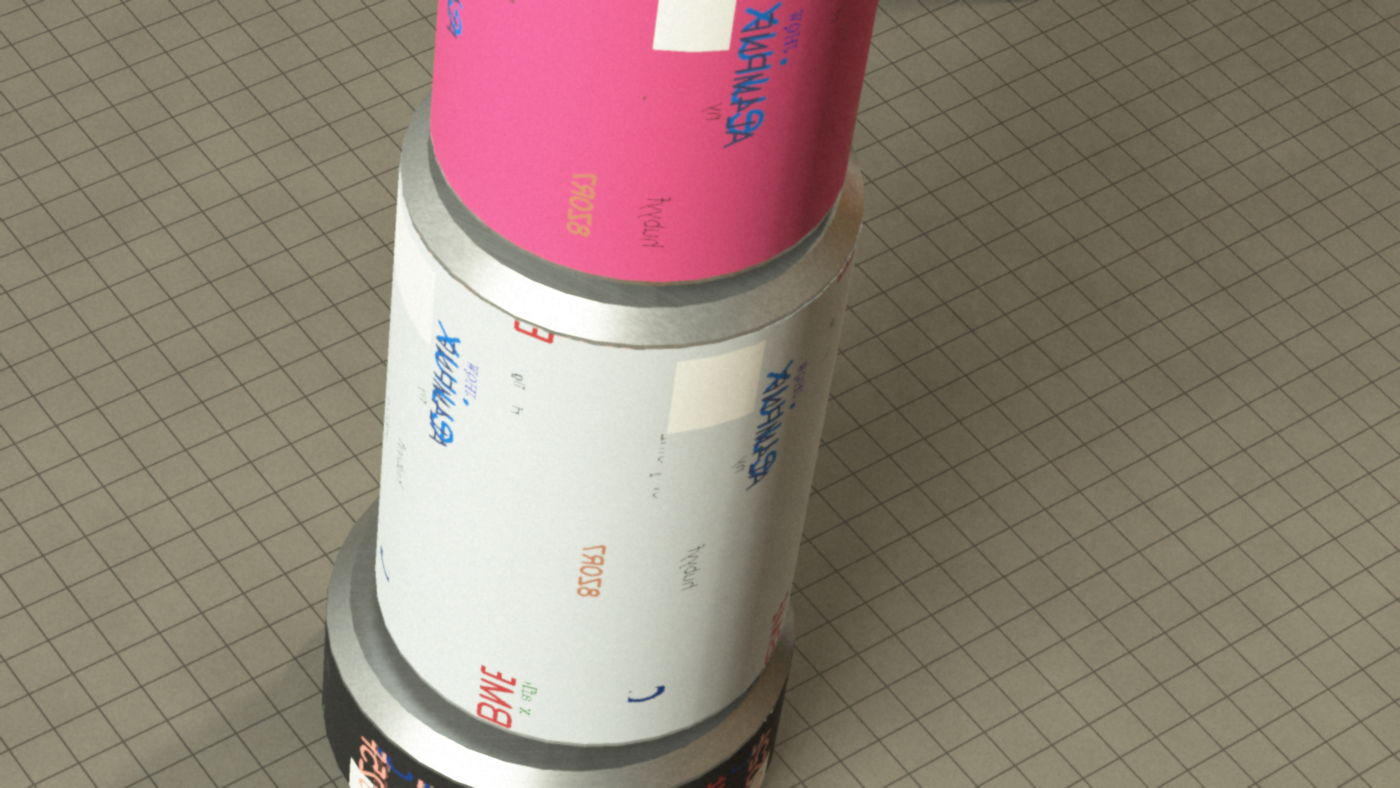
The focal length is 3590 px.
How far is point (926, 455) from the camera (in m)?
0.728
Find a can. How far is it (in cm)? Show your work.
Location: (595, 469)
Endpoints: (386, 401), (815, 459)
Size in the image = sqrt((815 - 386)^2 + (459 - 401)^2) = 433 px
True size ≈ 7.2 cm
Distance from the camera = focal length * true size / size in the image = 3590 * 7.2 / 433 = 59.7 cm
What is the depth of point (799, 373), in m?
0.570
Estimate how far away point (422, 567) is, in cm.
60.7
